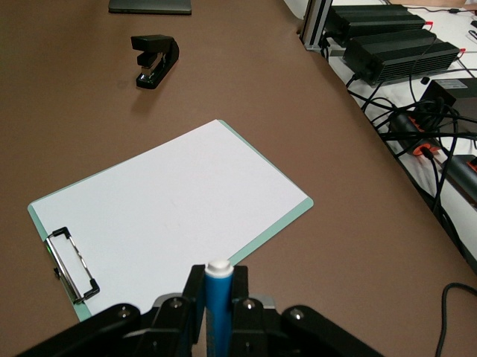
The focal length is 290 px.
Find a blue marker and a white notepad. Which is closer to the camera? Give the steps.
Blue marker: at (219, 271), depth ~ 14.4 cm
White notepad: at (197, 200), depth ~ 39.2 cm
Comparison: 14.4 < 39.2
Answer: blue marker
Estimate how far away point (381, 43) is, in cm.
65.2
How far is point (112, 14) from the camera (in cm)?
72.9
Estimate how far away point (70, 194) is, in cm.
37.7
